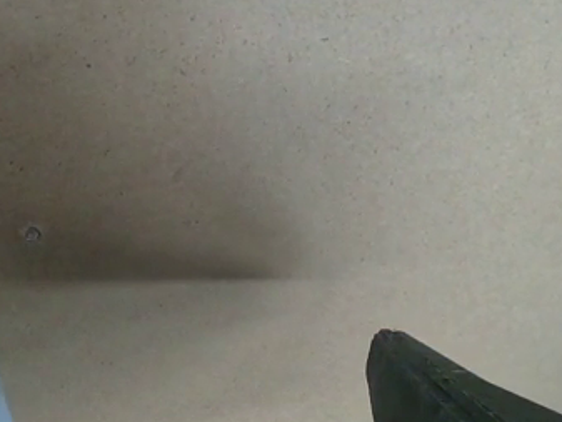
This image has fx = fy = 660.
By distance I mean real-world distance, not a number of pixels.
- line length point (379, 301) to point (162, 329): 6.3 cm.
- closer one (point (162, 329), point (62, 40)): Point (62, 40).
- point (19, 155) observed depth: 11.7 cm.
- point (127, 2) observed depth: 11.2 cm.
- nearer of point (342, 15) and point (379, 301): Point (342, 15).
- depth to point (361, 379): 20.2 cm.
